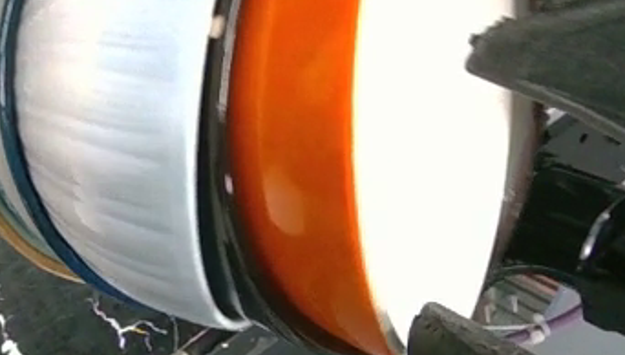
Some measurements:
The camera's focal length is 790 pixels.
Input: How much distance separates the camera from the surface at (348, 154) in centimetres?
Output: 13.5 centimetres.
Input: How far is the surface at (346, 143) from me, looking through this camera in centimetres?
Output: 13.4 centimetres.
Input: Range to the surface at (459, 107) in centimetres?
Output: 17.7 centimetres.
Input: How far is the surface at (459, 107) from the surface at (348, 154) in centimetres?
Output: 5.0 centimetres.
